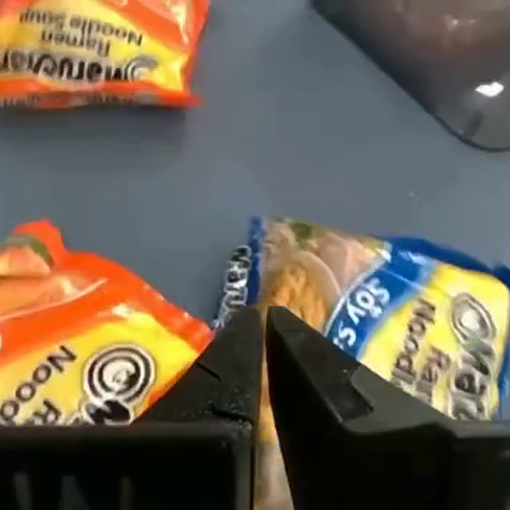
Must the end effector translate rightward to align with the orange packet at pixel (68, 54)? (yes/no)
No
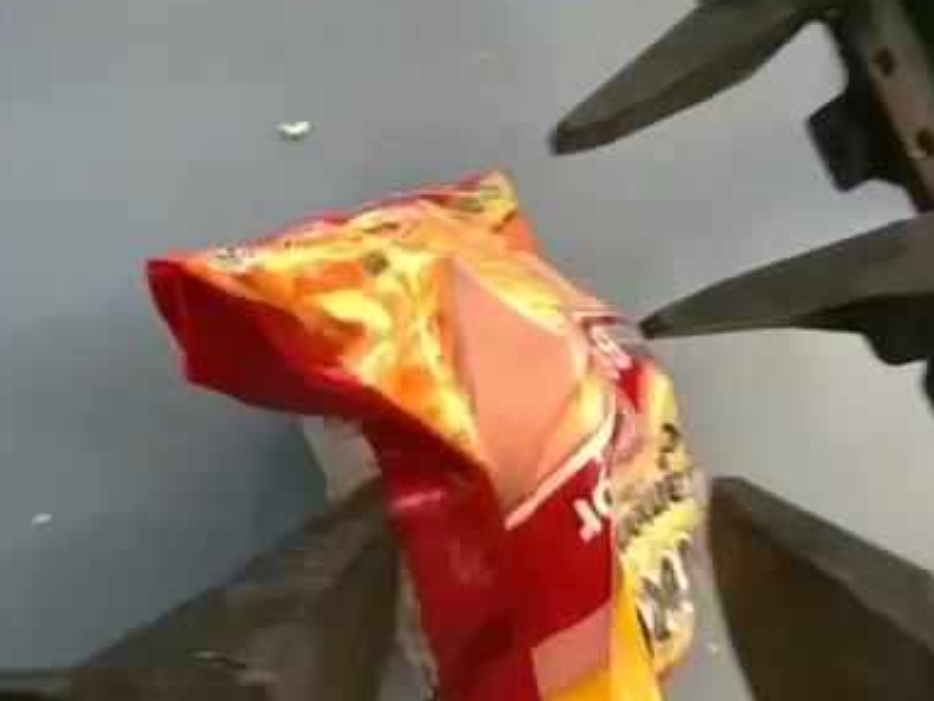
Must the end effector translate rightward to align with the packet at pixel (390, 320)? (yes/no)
No
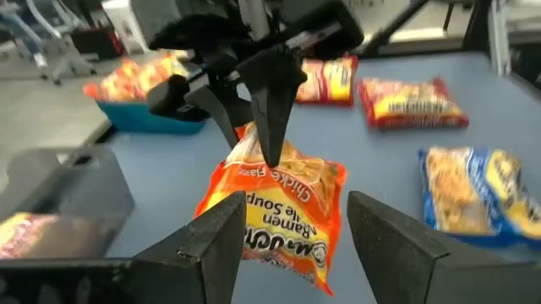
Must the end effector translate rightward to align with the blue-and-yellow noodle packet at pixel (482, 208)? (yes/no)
Yes
